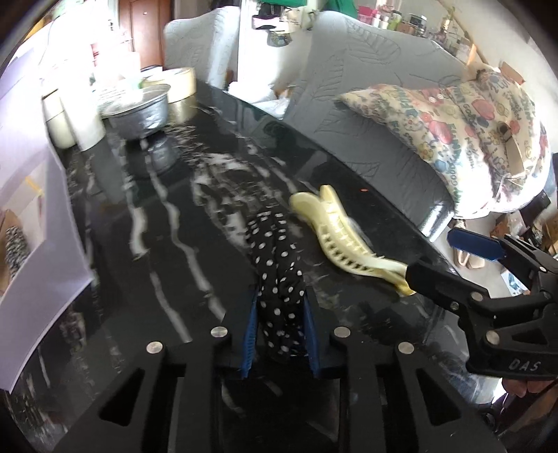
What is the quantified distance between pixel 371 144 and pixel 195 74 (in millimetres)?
470

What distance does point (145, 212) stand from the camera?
0.155 meters

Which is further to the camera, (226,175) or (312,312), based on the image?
(226,175)

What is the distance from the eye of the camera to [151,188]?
17.0 centimetres

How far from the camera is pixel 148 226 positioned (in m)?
0.148

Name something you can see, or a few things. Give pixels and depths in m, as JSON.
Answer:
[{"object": "black marble table", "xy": [167, 223], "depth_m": 0.152}, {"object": "metal bowl", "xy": [140, 112], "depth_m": 0.176}, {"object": "tape roll", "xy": [178, 84], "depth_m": 0.266}]

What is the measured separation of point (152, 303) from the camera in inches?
4.60

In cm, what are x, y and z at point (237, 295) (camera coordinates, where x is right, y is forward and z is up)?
(-2.5, 12.8, -3.7)

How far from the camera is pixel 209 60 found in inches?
13.75

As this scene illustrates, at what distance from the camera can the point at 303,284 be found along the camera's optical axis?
0.373 feet

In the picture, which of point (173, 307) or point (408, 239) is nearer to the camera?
point (173, 307)

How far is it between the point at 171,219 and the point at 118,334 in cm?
9.7

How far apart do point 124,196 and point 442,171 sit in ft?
1.168

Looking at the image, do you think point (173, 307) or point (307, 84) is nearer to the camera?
point (173, 307)

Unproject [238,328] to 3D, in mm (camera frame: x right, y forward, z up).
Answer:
(-16, 80, -37)

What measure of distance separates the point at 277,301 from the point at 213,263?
5.6 centimetres

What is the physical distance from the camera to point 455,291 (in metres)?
0.078

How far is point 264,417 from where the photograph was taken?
88 mm
